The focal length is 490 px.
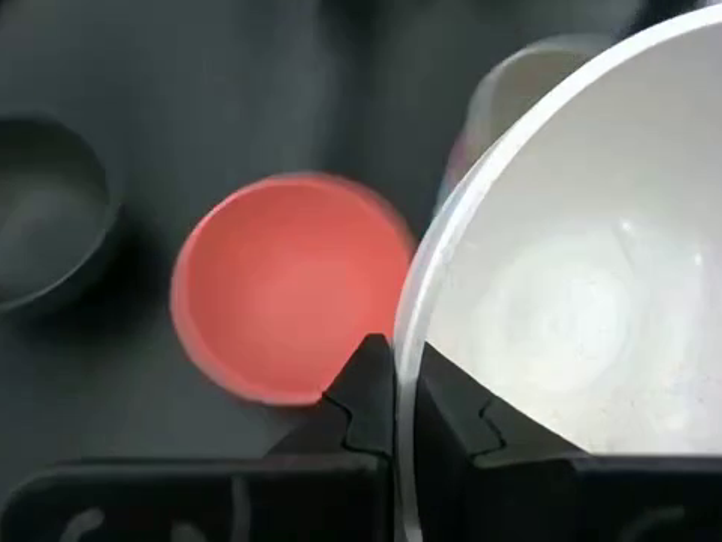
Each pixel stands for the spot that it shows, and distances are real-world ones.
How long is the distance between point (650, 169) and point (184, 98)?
1.357 feet

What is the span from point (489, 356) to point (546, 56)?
0.19 m

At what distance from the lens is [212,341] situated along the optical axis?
11.87 inches

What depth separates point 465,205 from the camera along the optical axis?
8.8 centimetres

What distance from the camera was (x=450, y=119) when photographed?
456 millimetres

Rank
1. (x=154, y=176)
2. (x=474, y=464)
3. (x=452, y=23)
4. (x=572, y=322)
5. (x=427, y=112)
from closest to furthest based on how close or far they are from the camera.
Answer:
1. (x=474, y=464)
2. (x=572, y=322)
3. (x=154, y=176)
4. (x=427, y=112)
5. (x=452, y=23)

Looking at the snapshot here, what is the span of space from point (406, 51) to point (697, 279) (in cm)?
40.6

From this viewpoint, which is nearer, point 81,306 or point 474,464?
point 474,464

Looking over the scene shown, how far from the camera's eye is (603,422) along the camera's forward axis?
145 mm

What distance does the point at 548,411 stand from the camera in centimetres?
14.1

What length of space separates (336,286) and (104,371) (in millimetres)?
178

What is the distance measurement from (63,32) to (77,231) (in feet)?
0.78

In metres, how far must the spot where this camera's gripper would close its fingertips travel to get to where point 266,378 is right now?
0.20

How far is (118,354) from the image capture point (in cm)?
35.0

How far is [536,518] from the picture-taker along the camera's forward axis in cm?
4.4

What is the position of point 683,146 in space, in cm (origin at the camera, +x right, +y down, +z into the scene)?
(8.5, -3.3, 13.0)

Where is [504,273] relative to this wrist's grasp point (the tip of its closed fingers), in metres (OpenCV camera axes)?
(0.032, -0.020, 0.026)

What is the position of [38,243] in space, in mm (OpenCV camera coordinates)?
(-248, -21, 365)

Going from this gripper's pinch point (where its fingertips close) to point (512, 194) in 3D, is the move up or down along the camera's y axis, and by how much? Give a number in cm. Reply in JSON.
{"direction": "up", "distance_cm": 4.0}

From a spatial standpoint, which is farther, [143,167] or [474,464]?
[143,167]

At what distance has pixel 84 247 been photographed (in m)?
0.36

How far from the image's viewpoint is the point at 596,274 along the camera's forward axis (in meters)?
0.14

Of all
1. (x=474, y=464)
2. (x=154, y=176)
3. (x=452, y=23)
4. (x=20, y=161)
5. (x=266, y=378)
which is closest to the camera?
(x=474, y=464)

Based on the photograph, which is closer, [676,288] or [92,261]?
[676,288]

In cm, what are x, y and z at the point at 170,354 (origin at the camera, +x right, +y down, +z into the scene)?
(-14.0, 6.1, 35.3)

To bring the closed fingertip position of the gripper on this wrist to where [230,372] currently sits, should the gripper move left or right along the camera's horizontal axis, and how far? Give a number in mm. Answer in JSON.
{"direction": "left", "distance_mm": 84}

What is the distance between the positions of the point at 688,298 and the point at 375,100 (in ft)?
1.19
